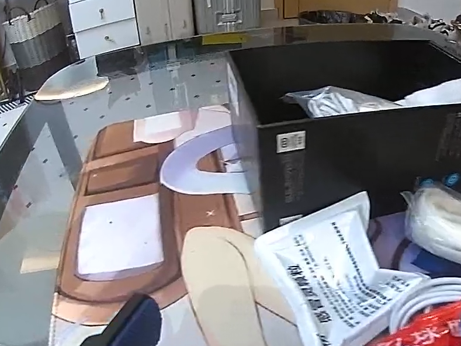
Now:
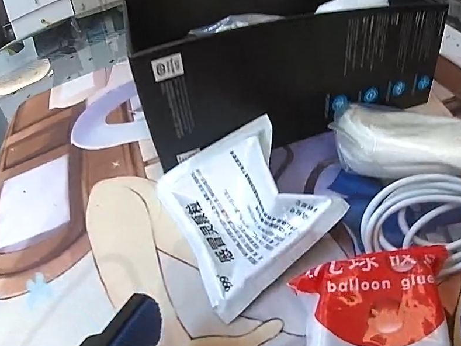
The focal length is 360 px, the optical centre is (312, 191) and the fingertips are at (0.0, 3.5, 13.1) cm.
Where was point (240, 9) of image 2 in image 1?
[337, 81]
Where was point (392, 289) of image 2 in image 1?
out of view
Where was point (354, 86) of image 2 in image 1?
[440, 171]
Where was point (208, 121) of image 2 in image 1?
[313, 191]
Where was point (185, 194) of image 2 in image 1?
[286, 256]
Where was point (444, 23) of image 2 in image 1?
out of view
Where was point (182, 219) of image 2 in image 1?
[283, 278]
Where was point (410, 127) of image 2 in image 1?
out of view
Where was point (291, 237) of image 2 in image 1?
[386, 307]
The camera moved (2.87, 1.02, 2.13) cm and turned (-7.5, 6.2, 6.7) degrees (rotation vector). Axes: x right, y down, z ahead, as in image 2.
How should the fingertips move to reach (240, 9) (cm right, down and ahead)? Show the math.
In image 1: (337, 81)
Lens distortion: too large to triangulate
Depth by eye ~ 23.6 cm
Right of the camera ~ -5.3 cm
Down from the camera ~ -13.3 cm
From the fingertips = (right, down, depth) - fingertips = (-5.3, -13.3, 23.6) - (0.0, 3.5, 13.1) = (-5.3, -16.8, 10.5) cm
Between the fingers? no
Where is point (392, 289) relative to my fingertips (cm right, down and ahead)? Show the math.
In image 1: out of view, so can't triangulate
Depth by eye ~ 11.2 cm
Right of the camera ~ 2.6 cm
Down from the camera ~ 3.2 cm
From the fingertips = (right, down, depth) - fingertips = (2.6, 3.2, 11.2) - (0.0, 3.5, 13.1) = (2.6, -0.3, -1.9) cm
Between the fingers? maybe
